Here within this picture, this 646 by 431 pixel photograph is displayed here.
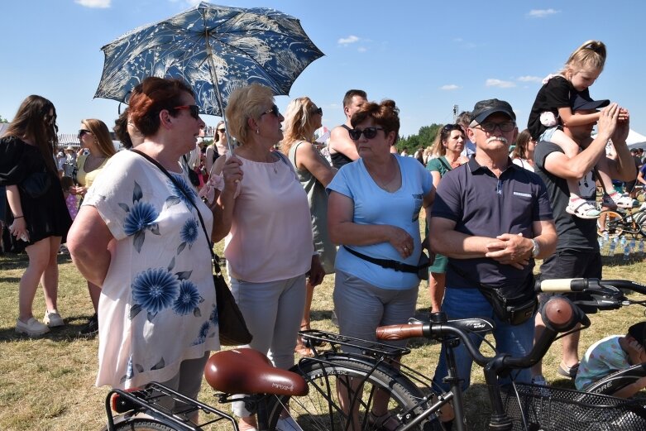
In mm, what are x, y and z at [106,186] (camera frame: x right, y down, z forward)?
(-832, -111, 2002)

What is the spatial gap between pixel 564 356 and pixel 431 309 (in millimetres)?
1858

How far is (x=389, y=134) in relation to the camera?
9.57ft

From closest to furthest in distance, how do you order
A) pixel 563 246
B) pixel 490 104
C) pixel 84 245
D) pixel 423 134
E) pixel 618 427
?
1. pixel 618 427
2. pixel 84 245
3. pixel 490 104
4. pixel 563 246
5. pixel 423 134

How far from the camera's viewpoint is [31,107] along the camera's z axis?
4.77 metres

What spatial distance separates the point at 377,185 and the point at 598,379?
1.49 metres

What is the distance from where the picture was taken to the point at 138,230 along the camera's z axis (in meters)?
2.05

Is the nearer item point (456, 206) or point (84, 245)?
point (84, 245)

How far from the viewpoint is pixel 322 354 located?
2.34 metres

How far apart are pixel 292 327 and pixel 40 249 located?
315cm

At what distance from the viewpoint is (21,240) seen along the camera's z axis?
4.95 metres

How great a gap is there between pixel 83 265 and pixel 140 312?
29 centimetres

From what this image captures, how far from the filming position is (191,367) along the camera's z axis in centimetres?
241

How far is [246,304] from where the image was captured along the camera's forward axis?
9.54 ft

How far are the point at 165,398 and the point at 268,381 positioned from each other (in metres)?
0.54

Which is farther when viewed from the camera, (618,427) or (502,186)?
(502,186)

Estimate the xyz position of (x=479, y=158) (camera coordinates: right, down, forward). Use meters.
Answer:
(0.82, -0.30, 2.74)

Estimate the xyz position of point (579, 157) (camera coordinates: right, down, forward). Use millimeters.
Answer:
(1610, -364, 3273)

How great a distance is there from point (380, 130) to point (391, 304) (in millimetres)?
966

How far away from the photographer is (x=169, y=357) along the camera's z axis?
7.06 feet

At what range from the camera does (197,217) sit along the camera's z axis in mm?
2246

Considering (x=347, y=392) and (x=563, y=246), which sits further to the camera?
(x=563, y=246)

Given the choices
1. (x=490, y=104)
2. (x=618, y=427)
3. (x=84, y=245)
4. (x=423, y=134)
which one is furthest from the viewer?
(x=423, y=134)
